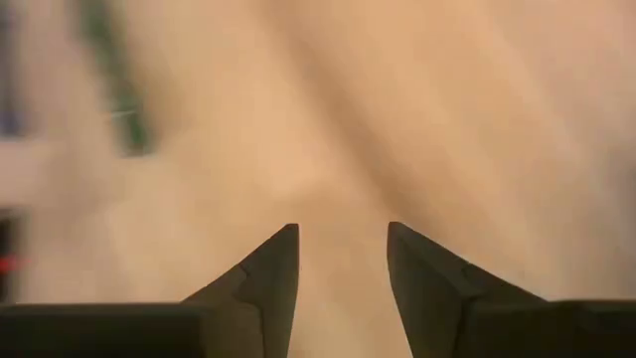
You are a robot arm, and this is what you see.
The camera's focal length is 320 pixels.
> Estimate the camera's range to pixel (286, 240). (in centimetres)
~9.1 centimetres
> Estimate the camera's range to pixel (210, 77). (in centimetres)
~28.4 centimetres
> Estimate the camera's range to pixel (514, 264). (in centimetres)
~21.6 centimetres
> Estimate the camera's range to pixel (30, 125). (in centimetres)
~34.5 centimetres
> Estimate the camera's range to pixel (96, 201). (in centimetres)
~31.7 centimetres
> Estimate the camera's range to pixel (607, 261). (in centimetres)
~20.1 centimetres
